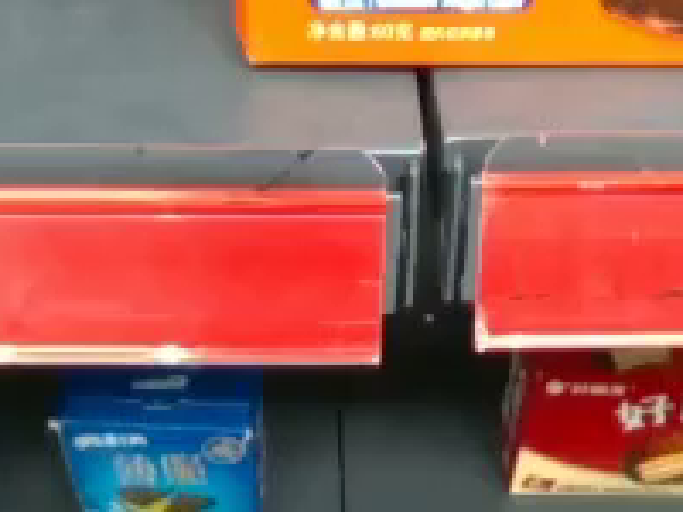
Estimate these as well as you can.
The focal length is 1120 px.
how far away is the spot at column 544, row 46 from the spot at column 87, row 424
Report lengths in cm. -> 34.1 centimetres
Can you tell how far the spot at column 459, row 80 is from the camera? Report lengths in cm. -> 26.3 centimetres, roughly.
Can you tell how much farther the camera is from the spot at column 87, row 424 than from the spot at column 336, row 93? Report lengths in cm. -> About 26.9 centimetres further away.
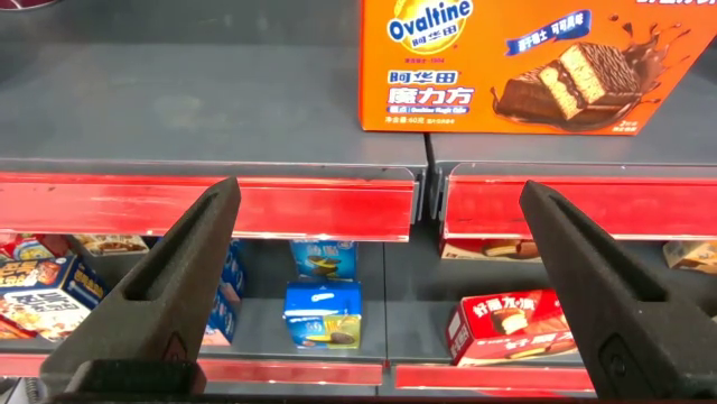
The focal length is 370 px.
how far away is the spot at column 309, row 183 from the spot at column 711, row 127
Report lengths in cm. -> 25.9 centimetres
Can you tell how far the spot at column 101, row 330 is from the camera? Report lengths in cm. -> 6.6 centimetres, roughly.
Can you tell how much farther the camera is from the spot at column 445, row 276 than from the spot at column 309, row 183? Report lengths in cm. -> About 38.1 centimetres further away.
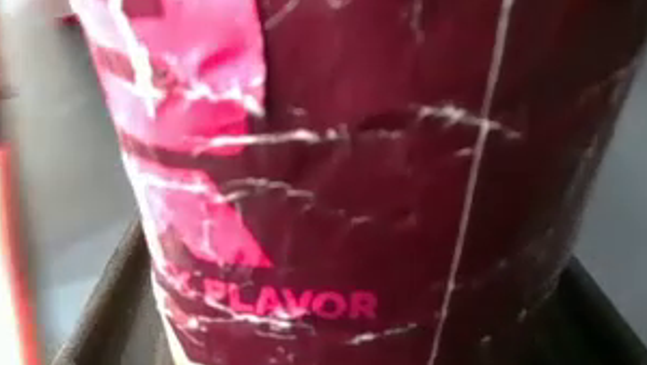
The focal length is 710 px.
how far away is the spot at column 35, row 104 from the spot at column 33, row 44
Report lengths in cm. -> 5.7 centimetres
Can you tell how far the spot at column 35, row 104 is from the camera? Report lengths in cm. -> 36.1 centimetres, roughly.
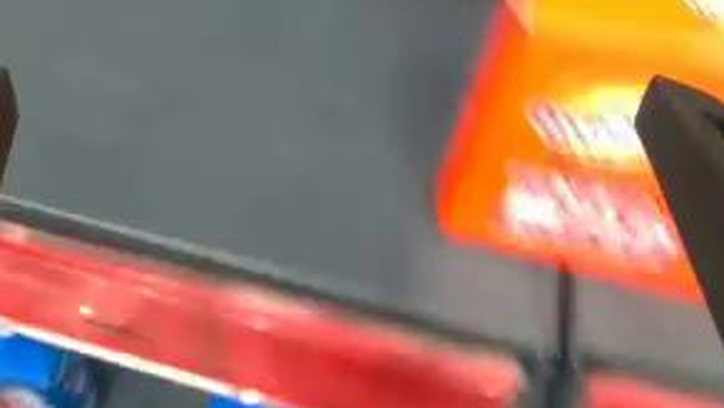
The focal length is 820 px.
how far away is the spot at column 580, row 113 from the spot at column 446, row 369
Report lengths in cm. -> 9.1 centimetres
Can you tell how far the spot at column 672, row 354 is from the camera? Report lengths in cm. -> 25.4 centimetres, roughly.
